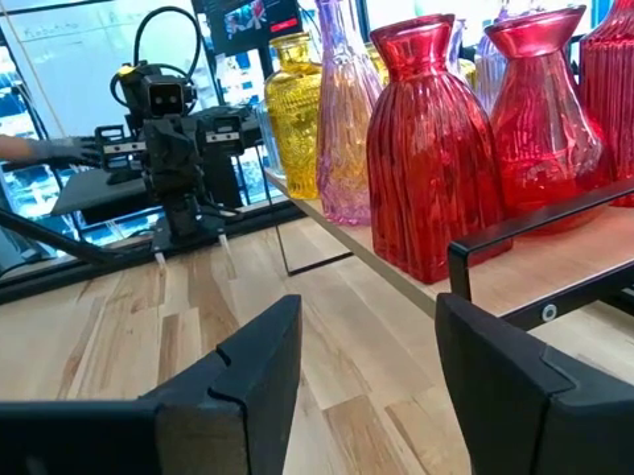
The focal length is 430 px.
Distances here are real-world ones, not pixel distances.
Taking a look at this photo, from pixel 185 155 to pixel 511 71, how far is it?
0.406 meters

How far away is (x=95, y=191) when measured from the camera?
1104 mm

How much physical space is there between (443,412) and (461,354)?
250 mm

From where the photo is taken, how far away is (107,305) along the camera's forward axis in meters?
0.603

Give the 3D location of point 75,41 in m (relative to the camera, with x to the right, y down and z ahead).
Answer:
(-1.638, -1.335, 2.949)

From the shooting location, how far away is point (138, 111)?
59.0 cm

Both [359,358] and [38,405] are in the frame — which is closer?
[38,405]

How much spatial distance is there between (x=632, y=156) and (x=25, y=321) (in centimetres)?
71.7

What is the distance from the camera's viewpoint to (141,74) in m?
0.577

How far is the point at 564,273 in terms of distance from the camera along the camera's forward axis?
0.572 ft

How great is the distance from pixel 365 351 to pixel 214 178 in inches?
32.33

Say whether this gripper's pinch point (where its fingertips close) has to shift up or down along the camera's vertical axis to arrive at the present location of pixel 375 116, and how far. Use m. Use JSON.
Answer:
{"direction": "up", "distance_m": 0.074}

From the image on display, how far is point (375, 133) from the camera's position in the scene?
0.645ft

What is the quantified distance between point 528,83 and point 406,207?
7.8cm

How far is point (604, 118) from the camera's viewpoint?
214mm

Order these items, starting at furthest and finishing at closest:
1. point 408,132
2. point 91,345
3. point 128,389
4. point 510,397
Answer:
point 91,345 > point 128,389 > point 408,132 > point 510,397

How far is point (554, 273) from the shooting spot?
0.578 ft

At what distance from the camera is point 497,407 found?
0.074m

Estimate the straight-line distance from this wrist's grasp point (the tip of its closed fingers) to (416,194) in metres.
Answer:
0.091

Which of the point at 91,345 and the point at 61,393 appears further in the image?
the point at 91,345

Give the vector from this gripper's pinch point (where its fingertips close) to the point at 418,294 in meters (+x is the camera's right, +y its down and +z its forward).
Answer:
(0.031, 0.007, 0.082)

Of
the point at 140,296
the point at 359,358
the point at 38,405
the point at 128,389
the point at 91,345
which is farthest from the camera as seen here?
the point at 140,296

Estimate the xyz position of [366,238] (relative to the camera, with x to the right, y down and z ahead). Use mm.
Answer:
(30, 0, 257)

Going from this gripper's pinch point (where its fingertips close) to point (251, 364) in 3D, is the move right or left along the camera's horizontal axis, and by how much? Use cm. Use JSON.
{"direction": "left", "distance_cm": 2.5}

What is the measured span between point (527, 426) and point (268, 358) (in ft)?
0.138

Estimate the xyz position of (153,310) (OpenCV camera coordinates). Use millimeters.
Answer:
(-210, 95, 559)

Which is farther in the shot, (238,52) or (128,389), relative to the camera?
(238,52)
